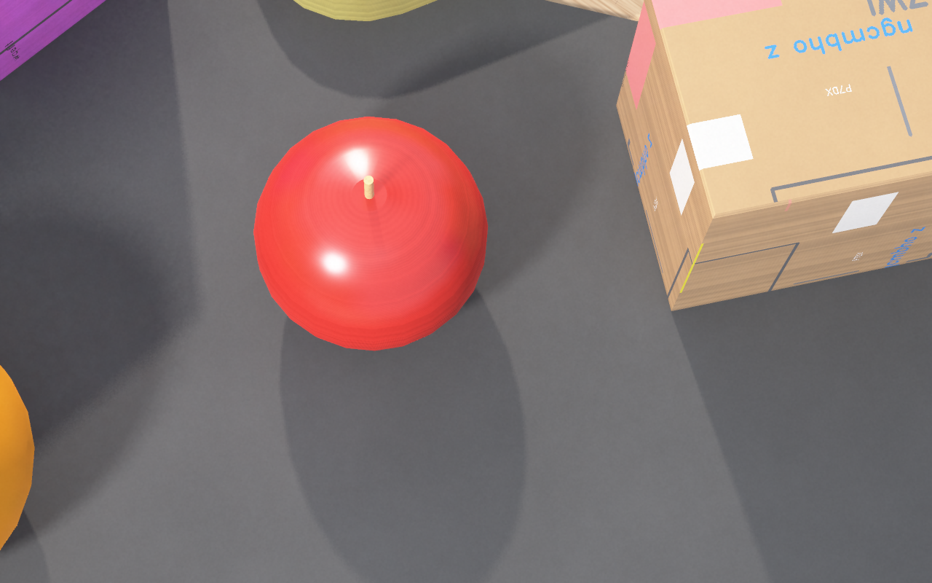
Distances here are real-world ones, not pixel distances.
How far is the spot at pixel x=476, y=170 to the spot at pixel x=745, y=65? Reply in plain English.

Going straight from the spot at pixel x=476, y=170 to the spot at pixel x=745, y=65 covers 0.102m.

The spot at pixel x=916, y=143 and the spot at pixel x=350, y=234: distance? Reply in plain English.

The direct distance between the spot at pixel x=916, y=143 and the spot at pixel x=350, y=234 works out to 0.147m.

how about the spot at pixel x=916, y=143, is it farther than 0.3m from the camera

yes

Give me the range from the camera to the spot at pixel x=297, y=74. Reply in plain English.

From the lens, the spot at pixel x=297, y=74 is about 0.555m away.

